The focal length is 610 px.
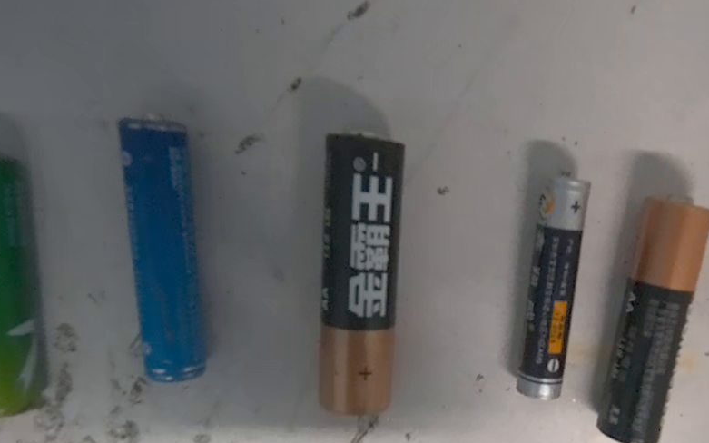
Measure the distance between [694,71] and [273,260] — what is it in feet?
0.304

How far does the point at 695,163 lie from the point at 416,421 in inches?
3.15

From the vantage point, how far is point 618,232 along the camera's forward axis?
0.402ft

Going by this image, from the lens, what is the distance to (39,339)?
13.2 cm

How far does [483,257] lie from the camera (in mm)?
126

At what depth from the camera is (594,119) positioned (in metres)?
0.121

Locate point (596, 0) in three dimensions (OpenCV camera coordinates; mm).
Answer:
(48, -41, 120)

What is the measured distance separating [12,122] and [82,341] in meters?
0.038

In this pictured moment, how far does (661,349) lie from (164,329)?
0.313ft

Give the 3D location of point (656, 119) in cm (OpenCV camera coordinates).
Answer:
(6.2, -2.0, 12.0)

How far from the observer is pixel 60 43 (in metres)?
0.130

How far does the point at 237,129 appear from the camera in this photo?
0.128 meters

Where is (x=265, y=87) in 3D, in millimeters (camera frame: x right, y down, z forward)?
(-14, -22, 127)

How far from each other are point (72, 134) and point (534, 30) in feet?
0.283

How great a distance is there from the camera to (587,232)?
12.3cm

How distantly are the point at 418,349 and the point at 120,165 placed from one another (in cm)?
6.4

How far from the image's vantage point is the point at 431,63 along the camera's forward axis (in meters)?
0.124

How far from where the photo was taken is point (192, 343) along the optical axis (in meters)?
0.125
